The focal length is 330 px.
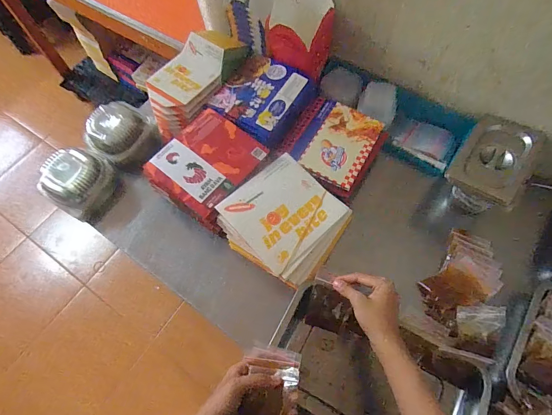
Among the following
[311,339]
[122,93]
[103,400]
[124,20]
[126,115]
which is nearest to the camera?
[311,339]

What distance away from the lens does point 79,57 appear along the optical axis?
1.731 metres

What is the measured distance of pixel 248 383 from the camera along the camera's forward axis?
43.5cm

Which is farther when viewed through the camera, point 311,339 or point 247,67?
point 247,67

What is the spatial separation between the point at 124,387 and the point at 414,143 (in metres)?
1.303

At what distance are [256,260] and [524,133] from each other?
531mm

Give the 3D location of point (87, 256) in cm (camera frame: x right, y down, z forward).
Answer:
(-86.9, 22.5, 154.5)

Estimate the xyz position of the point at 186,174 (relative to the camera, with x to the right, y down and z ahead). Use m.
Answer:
(-0.160, -0.058, 0.598)

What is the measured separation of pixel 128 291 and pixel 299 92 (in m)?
1.193

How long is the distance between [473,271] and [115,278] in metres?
1.398

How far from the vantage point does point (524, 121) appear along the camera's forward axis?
0.614 m

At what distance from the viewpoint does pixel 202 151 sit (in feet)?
2.031

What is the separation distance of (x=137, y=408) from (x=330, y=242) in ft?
3.688

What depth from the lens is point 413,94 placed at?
0.687m

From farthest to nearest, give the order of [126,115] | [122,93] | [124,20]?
[122,93], [124,20], [126,115]

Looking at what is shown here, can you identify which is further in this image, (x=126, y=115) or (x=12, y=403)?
(x=12, y=403)

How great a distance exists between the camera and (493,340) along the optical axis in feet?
1.705

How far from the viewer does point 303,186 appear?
608 mm

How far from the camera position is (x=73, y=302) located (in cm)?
142.6

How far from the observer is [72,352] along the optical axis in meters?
1.338

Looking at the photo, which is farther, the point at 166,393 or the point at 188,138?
the point at 166,393

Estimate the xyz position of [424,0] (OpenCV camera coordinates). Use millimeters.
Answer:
(261, -364, 589)

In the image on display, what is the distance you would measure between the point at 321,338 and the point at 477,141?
1.469 ft
